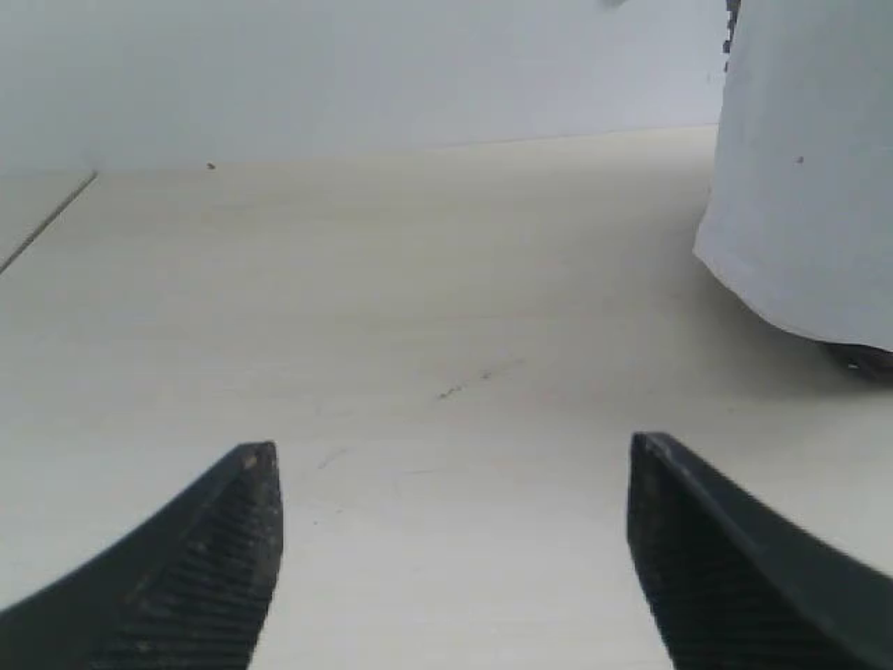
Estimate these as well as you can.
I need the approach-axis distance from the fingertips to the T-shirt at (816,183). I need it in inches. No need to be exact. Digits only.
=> 8
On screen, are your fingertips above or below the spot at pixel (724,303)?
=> below
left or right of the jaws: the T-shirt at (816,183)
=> right
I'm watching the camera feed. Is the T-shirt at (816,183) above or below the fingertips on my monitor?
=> above
